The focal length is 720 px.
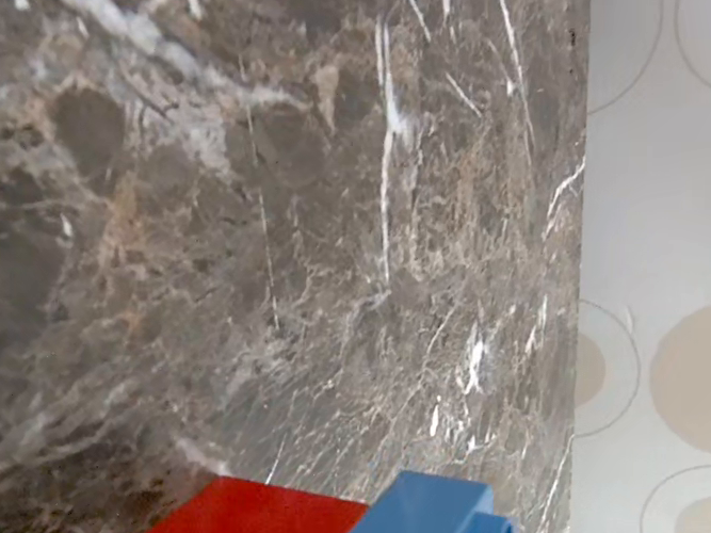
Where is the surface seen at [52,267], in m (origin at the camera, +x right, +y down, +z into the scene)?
(-0.051, 0.000, 0.117)

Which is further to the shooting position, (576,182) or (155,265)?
(576,182)

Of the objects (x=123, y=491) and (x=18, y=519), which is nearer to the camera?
(x=18, y=519)

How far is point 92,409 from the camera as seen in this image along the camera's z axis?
123 millimetres

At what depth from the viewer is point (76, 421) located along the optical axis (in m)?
0.120

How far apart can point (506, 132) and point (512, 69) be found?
2.5 cm

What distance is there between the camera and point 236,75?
16.4 centimetres

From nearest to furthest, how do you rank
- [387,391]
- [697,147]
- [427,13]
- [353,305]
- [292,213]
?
[292,213]
[353,305]
[387,391]
[427,13]
[697,147]

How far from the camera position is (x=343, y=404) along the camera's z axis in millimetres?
211

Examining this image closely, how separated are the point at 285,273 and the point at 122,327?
57mm

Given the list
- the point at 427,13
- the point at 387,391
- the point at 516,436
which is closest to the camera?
the point at 387,391

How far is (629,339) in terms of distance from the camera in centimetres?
56.1

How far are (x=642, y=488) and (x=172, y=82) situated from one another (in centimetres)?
53.3

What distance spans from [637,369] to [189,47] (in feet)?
1.606

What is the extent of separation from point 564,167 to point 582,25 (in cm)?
7.8

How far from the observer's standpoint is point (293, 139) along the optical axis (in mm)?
185

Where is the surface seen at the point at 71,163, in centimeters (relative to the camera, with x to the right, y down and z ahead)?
(-4.8, -1.6, 12.1)

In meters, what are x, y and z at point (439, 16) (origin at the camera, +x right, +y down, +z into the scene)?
(0.026, -0.077, 0.269)

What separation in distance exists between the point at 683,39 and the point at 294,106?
418 mm

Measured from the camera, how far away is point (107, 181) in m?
0.129

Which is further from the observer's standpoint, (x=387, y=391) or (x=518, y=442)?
(x=518, y=442)

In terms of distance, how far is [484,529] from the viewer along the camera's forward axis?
13.5 centimetres

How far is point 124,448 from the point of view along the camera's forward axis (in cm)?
13.0
